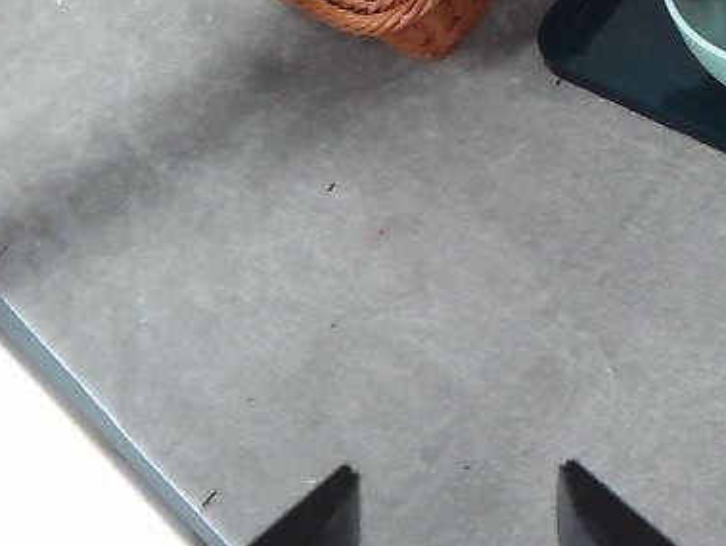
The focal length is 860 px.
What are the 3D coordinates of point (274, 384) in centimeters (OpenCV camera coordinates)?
(-3.9, 5.0, 39.4)

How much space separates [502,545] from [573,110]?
197 millimetres

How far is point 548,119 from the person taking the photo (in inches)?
15.52

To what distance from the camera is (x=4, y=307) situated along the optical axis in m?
0.50

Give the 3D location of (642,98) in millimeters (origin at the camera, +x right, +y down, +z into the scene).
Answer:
(122, -76, 369)

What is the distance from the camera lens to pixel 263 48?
0.51m

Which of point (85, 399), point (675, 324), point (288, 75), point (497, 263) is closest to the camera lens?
point (675, 324)

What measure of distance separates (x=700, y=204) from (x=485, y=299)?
9.7 cm

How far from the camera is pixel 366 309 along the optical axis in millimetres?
390

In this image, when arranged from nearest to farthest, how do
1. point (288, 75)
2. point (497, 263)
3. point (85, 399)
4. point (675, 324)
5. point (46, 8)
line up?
point (675, 324)
point (497, 263)
point (85, 399)
point (288, 75)
point (46, 8)

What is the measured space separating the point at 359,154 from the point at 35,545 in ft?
0.77

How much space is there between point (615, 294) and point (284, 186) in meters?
0.18

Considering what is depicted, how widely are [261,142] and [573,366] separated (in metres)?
0.22

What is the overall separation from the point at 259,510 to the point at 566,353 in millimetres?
144

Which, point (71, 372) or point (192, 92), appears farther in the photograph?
point (192, 92)

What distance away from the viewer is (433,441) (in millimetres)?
345

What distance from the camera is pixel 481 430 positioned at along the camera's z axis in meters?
0.34

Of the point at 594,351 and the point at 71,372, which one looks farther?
the point at 71,372

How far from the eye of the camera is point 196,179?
0.48 metres

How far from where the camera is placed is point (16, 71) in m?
0.60

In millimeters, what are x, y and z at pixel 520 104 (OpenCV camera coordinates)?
(74, -80, 406)

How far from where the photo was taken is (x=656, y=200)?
1.151 feet

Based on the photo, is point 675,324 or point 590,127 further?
point 590,127
